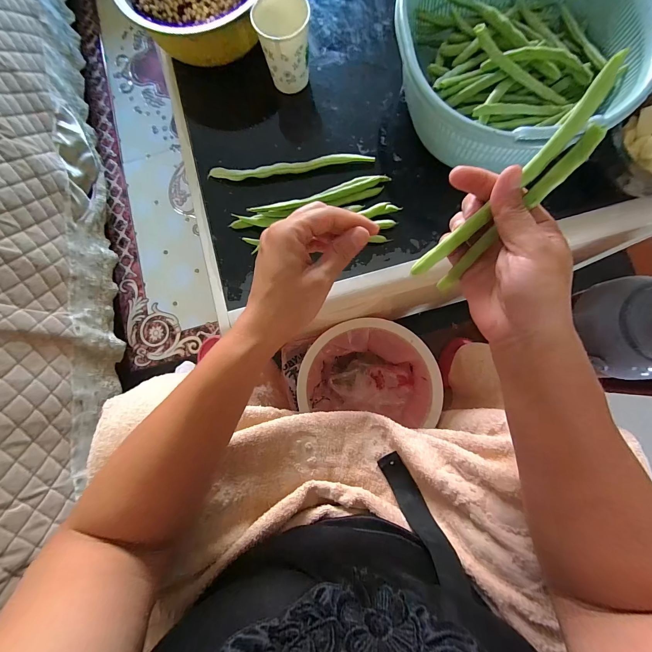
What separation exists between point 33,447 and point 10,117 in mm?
638

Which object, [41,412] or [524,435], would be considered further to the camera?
[41,412]

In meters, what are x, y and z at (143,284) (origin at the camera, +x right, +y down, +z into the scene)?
(-0.496, -0.114, 0.833)

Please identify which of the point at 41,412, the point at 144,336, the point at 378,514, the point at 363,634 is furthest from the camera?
the point at 144,336

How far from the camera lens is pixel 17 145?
1.952 feet

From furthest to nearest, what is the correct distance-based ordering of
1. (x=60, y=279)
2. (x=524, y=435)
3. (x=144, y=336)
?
(x=144, y=336), (x=60, y=279), (x=524, y=435)

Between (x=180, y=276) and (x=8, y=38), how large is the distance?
22.40 inches

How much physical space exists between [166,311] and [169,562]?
25.87 inches

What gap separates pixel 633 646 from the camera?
18.8 centimetres

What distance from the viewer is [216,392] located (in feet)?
0.80

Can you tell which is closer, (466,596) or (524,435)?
(524,435)

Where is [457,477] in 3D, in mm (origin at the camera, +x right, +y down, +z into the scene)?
(147, 170, 345)

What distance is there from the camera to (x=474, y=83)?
0.37 meters

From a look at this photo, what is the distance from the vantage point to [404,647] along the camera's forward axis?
0.20m

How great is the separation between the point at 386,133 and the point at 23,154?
69.6cm

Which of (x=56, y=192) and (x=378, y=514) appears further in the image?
(x=56, y=192)

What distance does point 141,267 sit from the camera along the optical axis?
838 millimetres

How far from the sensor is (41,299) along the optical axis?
0.58m

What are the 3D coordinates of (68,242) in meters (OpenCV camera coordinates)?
(-0.553, -0.178, 0.659)

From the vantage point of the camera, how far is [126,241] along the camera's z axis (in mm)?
856

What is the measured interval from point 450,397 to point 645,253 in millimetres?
643

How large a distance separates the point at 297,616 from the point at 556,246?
0.972ft

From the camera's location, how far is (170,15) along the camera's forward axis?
43.5cm
